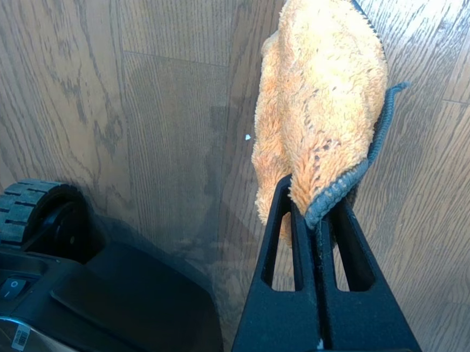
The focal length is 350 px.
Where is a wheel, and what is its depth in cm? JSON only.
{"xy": [31, 198], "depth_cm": 41.5}
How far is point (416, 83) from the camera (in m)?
0.40
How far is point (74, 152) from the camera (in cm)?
47.8
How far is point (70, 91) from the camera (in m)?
0.44
